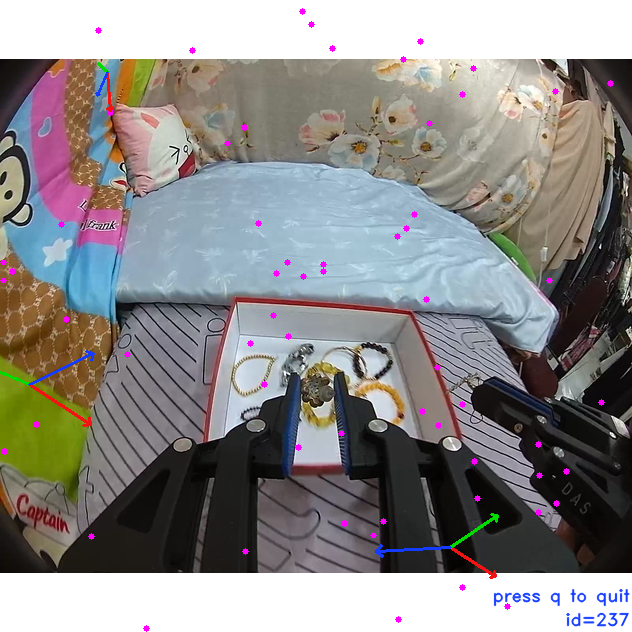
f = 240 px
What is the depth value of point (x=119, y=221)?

~0.342 metres.

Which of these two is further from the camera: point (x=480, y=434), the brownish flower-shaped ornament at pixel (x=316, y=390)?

Point (x=480, y=434).

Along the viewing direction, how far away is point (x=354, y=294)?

~0.359 metres.

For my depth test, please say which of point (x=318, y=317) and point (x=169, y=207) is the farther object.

Point (x=169, y=207).

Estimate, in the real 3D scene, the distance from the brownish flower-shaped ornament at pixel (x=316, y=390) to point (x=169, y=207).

~0.599 metres.

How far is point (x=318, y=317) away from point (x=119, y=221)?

~0.445 metres.

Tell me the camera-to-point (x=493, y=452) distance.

~0.225 metres.

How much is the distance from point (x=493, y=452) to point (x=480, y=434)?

~0.036 metres.

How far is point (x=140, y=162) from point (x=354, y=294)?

~0.746 metres.

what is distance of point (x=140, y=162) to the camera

~0.479 metres.

